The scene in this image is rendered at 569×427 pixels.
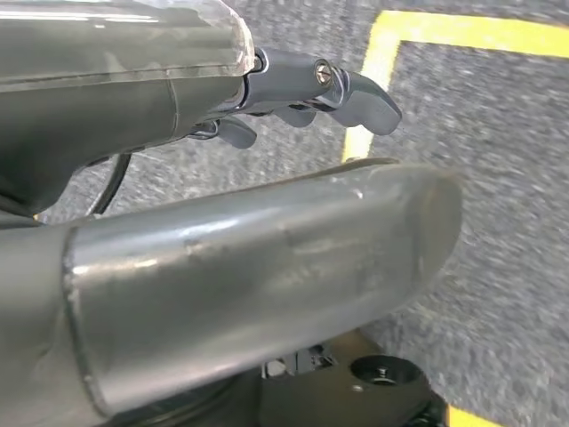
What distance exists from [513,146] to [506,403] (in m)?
0.117

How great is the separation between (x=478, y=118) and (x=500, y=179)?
0.029m

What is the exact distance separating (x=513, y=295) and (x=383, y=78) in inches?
4.67

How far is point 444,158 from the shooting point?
0.178m

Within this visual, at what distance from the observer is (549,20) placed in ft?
0.522

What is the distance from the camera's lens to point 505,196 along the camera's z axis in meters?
0.168

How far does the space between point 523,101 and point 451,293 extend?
92 mm

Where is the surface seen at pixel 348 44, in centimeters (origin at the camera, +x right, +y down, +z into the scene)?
(3.3, -8.6, 19.4)

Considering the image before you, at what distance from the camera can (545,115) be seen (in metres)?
0.161

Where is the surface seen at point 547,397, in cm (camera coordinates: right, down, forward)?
(11.6, 8.1, 16.5)

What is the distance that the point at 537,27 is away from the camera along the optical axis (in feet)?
0.529

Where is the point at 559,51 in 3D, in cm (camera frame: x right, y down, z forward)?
(11.8, -7.0, 15.8)

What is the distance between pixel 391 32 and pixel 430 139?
5.7 cm

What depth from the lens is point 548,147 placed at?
16.1 cm

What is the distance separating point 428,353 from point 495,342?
31 millimetres

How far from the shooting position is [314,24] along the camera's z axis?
20.0 centimetres

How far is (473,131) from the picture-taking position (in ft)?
0.566

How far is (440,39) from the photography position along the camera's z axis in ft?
0.580
